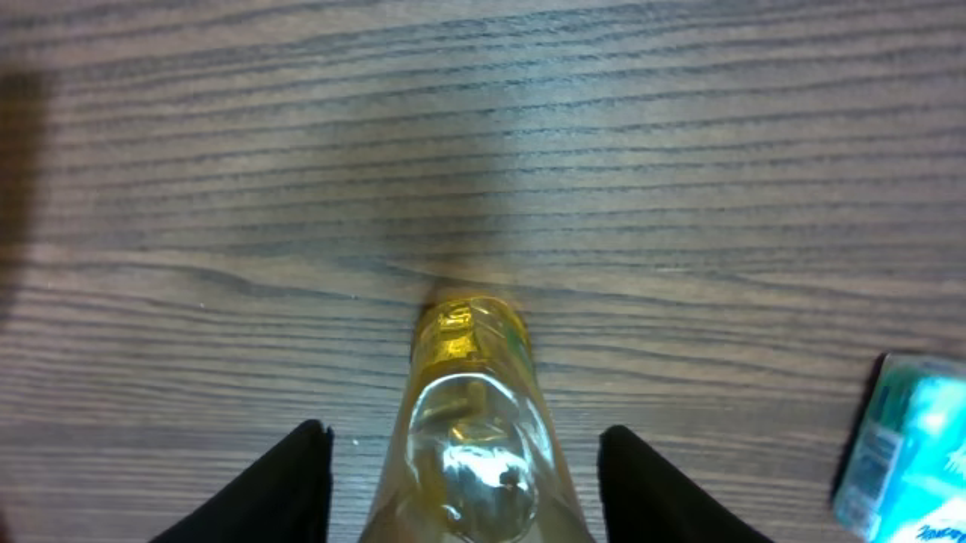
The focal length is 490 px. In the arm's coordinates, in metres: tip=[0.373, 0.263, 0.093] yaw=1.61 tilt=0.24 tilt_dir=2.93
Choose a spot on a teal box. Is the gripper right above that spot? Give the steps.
Teal box: pixel (900, 496)
Spot straight below the gripper: (465, 316)
Gap right in the picture ≈ 0.165 m
Gap up in the picture ≈ -0.068 m
Picture right, in the arm's axes = (cos(yaw), sin(yaw)) = (cos(1.61), sin(1.61)) = (-0.039, 0.999)
Picture up, in the arm's axes = (-sin(yaw), cos(yaw)) = (-0.999, -0.039)
Move = gap right × picture right + gap up × picture up = 0.165 × (-0.039, 0.999) + (-0.068) × (-0.999, -0.039) = (0.061, 0.167) m
Goal = tip + move = (0.373, 0.263) + (0.061, 0.167) = (0.434, 0.430) m
Distance to move = √(0.061² + 0.167²) = 0.178 m
Lined up (within 0.02 m)? 0.178 ≥ 0.02, so no
